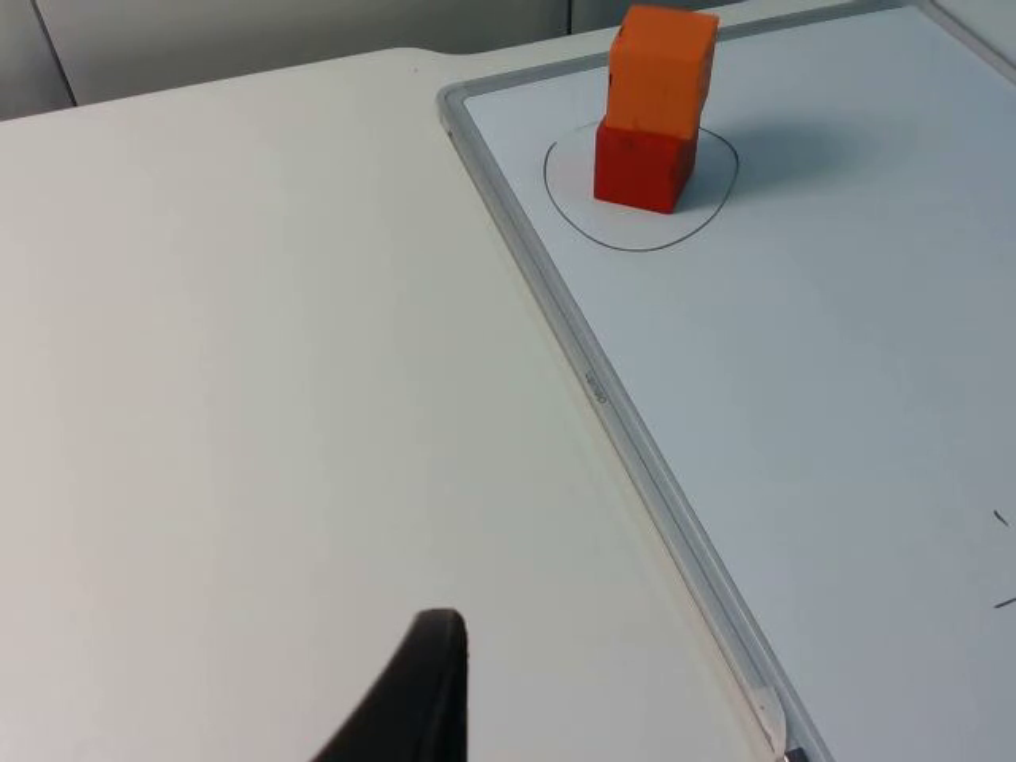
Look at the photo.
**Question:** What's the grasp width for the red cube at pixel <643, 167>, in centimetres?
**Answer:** I'd put it at 5.8 centimetres.

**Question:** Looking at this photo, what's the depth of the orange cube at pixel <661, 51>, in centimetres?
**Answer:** It's about 52.5 centimetres away.

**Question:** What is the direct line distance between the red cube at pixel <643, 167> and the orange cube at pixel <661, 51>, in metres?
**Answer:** 0.070 metres

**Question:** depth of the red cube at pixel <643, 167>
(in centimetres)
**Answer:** Approximately 57.3 centimetres.

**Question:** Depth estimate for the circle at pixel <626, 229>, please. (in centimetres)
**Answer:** 58.9 centimetres.

